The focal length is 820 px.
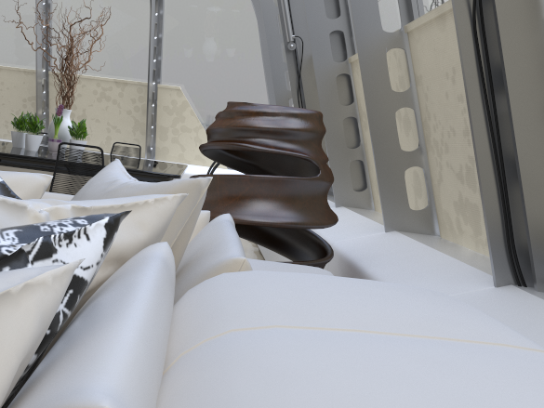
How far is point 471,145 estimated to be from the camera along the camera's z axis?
11.1 feet

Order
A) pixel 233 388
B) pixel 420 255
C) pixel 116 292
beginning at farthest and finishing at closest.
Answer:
1. pixel 420 255
2. pixel 116 292
3. pixel 233 388

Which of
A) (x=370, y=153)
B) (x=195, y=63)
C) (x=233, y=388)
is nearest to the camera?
(x=233, y=388)

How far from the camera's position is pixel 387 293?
50.8 inches

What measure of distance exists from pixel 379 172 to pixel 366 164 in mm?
1557

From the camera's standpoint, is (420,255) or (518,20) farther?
(420,255)

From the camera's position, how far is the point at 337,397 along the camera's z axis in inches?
28.2

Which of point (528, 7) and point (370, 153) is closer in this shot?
point (528, 7)

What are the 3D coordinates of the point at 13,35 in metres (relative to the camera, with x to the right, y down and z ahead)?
(-3.48, -2.27, 10.85)

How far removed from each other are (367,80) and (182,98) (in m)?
6.78

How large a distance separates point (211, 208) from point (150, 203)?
171cm

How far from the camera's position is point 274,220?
313 cm

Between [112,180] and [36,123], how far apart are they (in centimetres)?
596

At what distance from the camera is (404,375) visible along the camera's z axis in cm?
80

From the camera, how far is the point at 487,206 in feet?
8.47

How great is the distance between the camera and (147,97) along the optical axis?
34.3 feet

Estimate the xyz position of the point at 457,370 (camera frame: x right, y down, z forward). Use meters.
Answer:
(0.18, 0.17, 0.85)

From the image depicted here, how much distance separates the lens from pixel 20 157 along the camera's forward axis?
253 inches

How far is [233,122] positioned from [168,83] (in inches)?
300

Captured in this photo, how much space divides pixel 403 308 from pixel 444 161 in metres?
2.72

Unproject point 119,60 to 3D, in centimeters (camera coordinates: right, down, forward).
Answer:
(-201, -188, 1068)

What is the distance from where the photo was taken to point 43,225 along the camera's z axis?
3.57 ft
